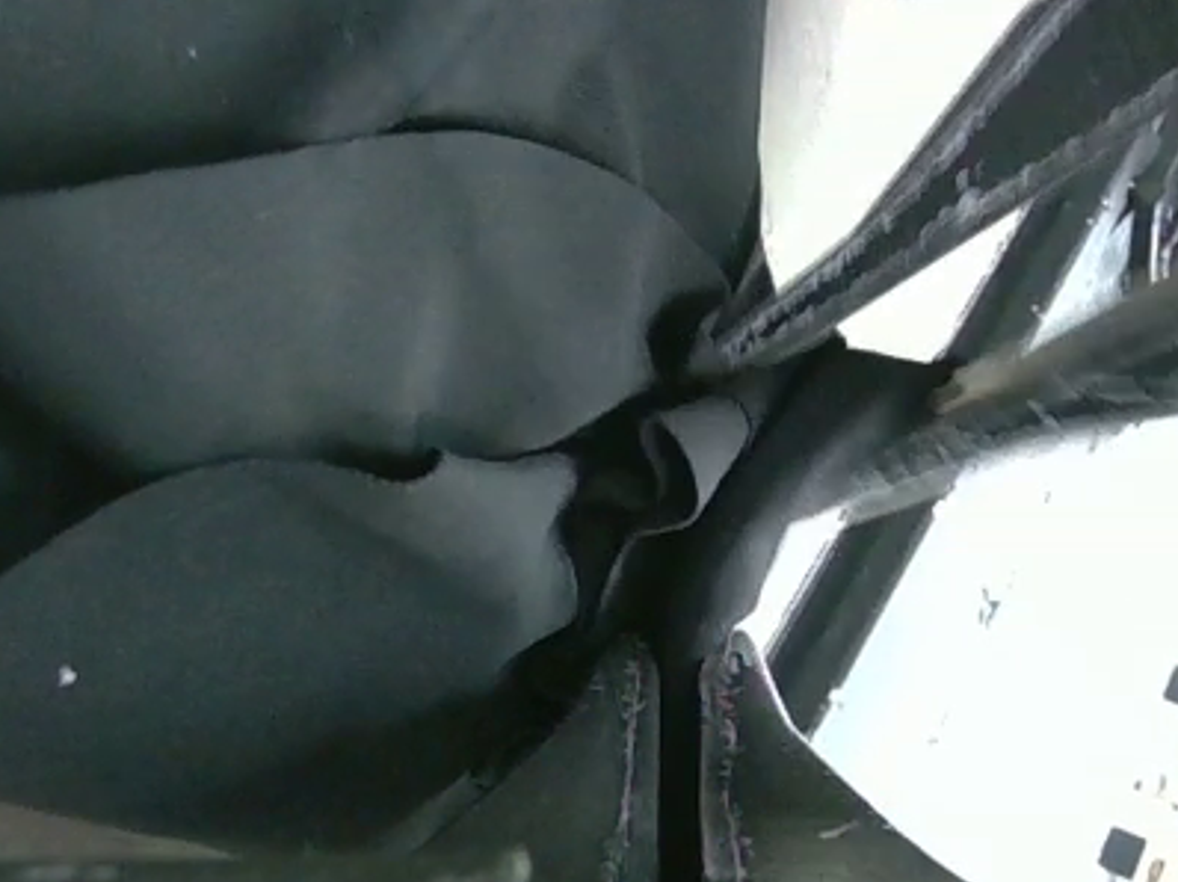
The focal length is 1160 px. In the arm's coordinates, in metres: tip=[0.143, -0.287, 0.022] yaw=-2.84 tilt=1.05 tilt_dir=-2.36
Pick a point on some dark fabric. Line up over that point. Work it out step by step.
Dark fabric: at (294, 137)
Spot straight below the gripper: (662, 649)
Error right in the image ≈ -0.043 m
Error up in the image ≈ 0.070 m
Image right, in the arm's axes = (cos(yaw), sin(yaw)) = (cos(-2.84), sin(-2.84)) = (-0.955, -0.297)
Image up, in the arm's axes = (-sin(yaw), cos(yaw)) = (0.297, -0.955)
Move = error right × image right + error up × image up = -0.043 × (-0.955, -0.297) + 0.070 × (0.297, -0.955) = (0.062, -0.054) m
Target = tip + move = (0.143, -0.287) + (0.062, -0.054) = (0.205, -0.341) m
Distance to move = √(0.062² + (-0.054)²) = 0.082 m
Already lined up (within 0.02 m)? 0.082 ≥ 0.02, so no
